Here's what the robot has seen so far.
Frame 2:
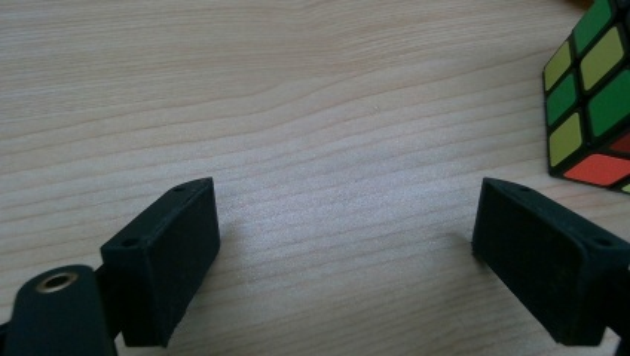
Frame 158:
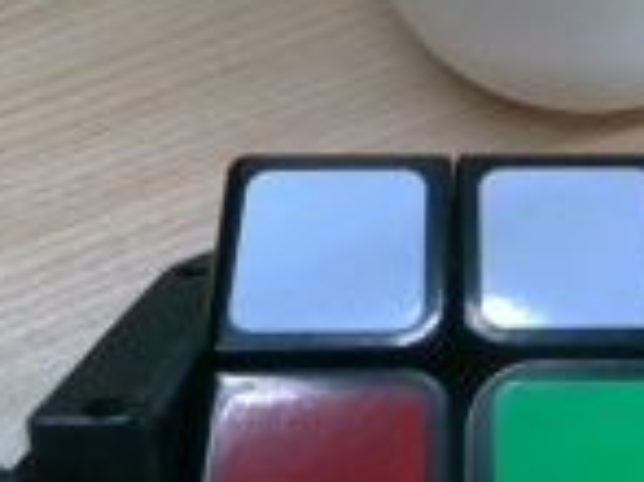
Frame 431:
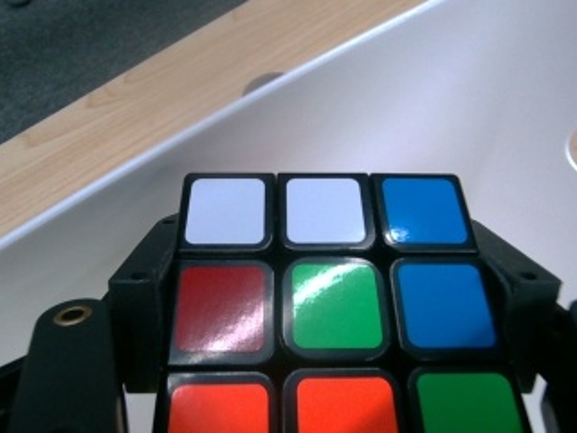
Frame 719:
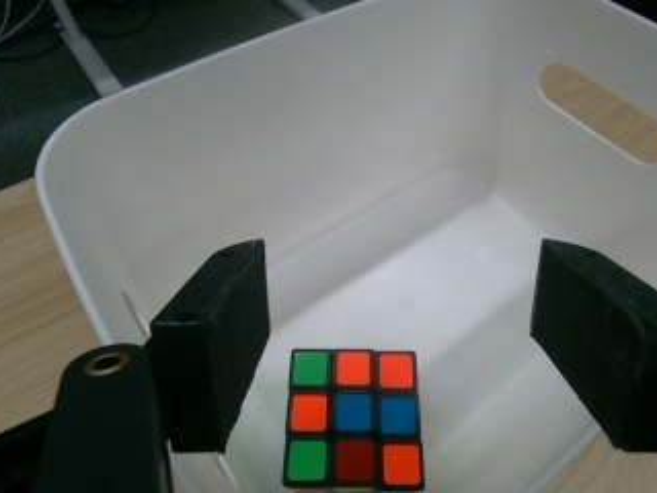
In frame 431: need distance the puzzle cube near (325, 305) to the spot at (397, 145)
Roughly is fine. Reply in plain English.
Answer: The 3D distance between the puzzle cube near (325, 305) and the spot at (397, 145) comes to 12cm.
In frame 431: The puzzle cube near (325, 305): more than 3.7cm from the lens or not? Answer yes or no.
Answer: Yes.
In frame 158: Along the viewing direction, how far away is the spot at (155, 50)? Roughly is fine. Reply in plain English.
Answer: The camera sees the spot at (155, 50) at a depth of 16cm.
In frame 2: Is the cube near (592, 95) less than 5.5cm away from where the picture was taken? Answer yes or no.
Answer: No.
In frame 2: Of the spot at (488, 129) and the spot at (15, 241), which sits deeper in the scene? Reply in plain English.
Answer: Between the spot at (488, 129) and the spot at (15, 241), the object deeper in the scene is the spot at (488, 129).
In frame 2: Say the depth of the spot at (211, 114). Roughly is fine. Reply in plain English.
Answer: The distance between the lens and the spot at (211, 114) is 13cm.
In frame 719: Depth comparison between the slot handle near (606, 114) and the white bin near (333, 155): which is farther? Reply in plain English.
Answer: Given the slot handle near (606, 114) and the white bin near (333, 155), the farther one from the lens is the slot handle.
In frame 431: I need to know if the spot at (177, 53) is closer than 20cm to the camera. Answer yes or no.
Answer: No.
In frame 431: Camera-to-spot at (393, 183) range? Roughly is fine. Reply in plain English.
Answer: Along the camera's viewing axis, the spot at (393, 183) is 9cm out.
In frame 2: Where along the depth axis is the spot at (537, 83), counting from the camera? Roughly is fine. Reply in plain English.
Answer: From the look of it, the spot at (537, 83) is 14cm from the camera.
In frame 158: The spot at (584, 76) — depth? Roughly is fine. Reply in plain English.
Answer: Relative to the camera, the spot at (584, 76) sits at a depth of 13cm.
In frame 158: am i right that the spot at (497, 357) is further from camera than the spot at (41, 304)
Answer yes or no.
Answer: No.
